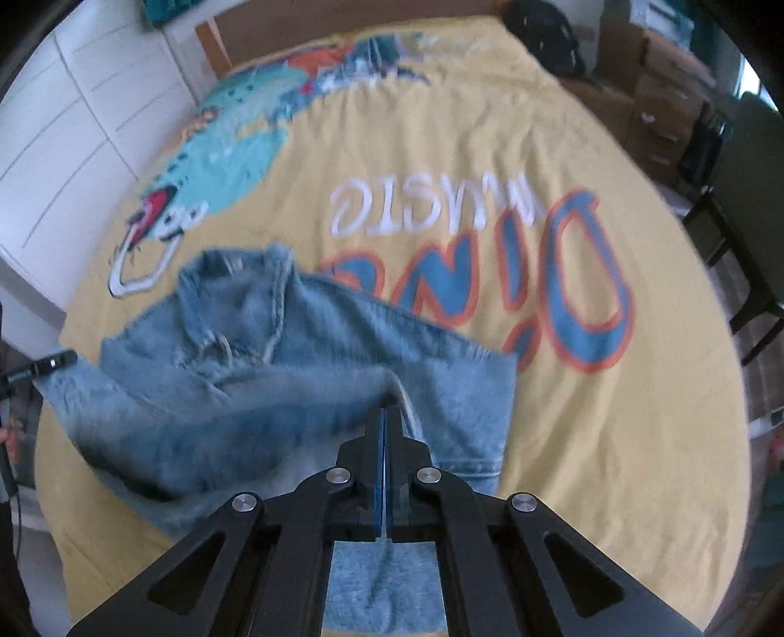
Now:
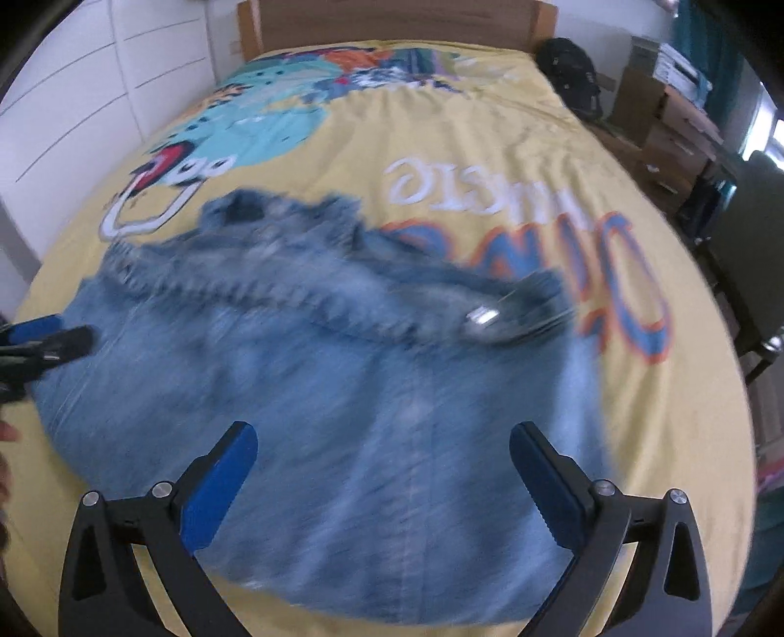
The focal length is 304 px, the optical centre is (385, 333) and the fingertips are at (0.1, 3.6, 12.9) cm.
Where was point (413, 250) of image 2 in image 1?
[336, 293]
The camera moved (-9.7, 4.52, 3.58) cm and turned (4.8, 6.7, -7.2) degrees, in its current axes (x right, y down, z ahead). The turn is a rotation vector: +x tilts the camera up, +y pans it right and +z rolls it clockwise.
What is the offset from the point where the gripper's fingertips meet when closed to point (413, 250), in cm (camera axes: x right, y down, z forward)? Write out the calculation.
Match in image 1: (336, 293)
Lens distortion: small
Corrected for the turn = (336, 293) rotated by (-4.8, -6.7, 7.2) degrees = (303, 310)
Shift in x = 303 − 413 = -110 px
Pixels from centre = 303 − 385 = -82 px
Depth = (focal length × move right − pixels from centre × move ahead) / shift = (304 × (-9.7) − (-82) × 3.58) / (-110) = (-2948.8 − (-293.56)) / (-110) = -2655.24 / (-110) = 24.1 cm
Right of the camera ≈ 2.2 cm
Down from the camera ≈ -6.8 cm
Offset = (right, down, depth) − fingertips = (2.2, -6.8, 24.1) − (0.1, 3.6, 12.9) = (2.1, -10.4, 11.2) cm
If I closed now, would that point be between the fingertips? no
